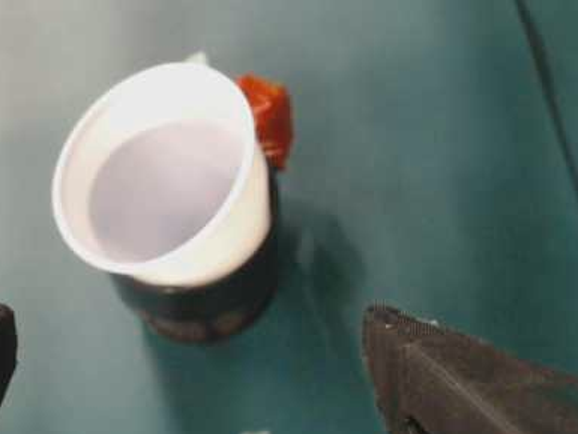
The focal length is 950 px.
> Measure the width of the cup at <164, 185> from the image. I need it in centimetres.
7.4 centimetres
